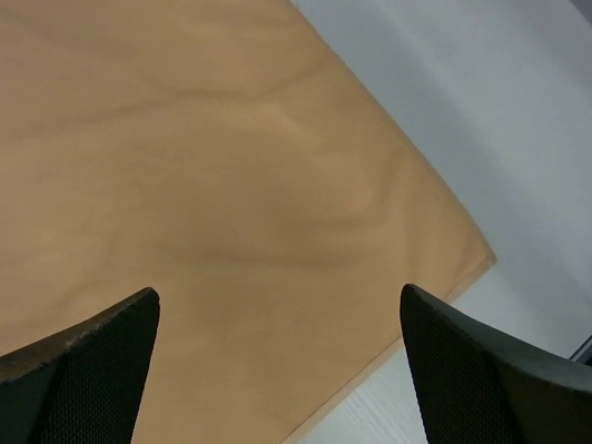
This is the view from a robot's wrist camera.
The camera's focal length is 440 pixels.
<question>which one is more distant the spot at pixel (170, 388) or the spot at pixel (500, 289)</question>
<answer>spot at pixel (500, 289)</answer>
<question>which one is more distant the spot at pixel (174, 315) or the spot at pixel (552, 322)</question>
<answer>spot at pixel (552, 322)</answer>
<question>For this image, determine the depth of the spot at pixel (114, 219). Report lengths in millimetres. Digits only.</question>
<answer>350</answer>
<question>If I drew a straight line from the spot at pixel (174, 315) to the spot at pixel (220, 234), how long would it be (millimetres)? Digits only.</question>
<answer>76</answer>
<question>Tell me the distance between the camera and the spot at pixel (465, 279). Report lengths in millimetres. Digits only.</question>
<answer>401</answer>
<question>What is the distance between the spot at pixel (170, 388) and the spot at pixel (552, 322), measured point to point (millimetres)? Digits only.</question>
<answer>347</answer>
